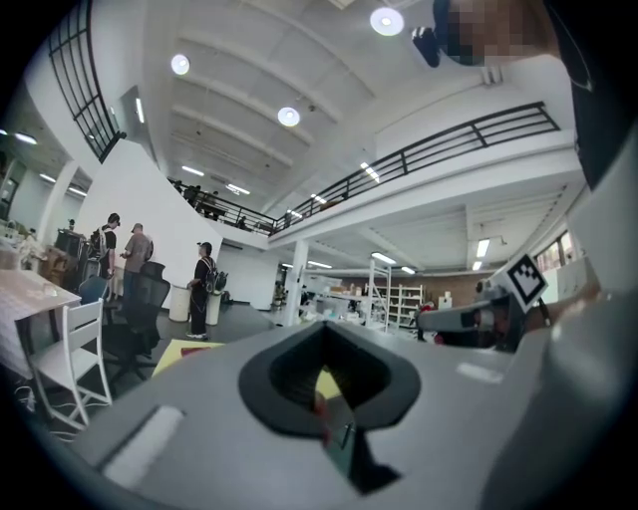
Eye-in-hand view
How much extra distance from the camera does the spot at 249,329 have compared with the spot at 368,310?
Answer: Depth difference is 3.6 ft.
In three-dimensional space, how far apart are the spot at 435,265 and the spot at 368,310?
Answer: Just about 17.1 ft.
Which is further off, the spot at 411,258 or the spot at 235,258?
Answer: It would be the spot at 235,258.
Who's closer to the camera, the spot at 267,309 or the spot at 435,265?
Answer: The spot at 435,265, by the look of it.
In this picture, how far from the camera is the spot at 220,182?
Answer: About 21.8 ft.
